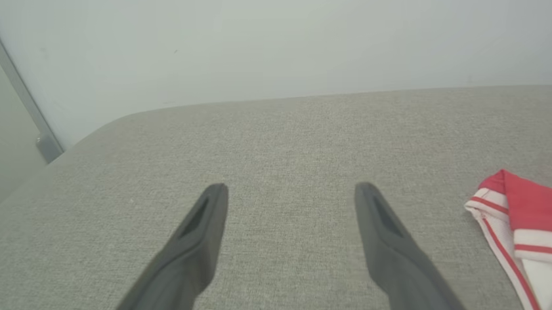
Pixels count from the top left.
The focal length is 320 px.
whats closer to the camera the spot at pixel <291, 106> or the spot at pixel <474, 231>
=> spot at pixel <474, 231>
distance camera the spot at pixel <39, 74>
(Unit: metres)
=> 0.793
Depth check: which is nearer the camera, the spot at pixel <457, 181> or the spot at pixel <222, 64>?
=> spot at pixel <457, 181>
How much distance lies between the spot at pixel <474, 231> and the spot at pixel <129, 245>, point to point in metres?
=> 0.259
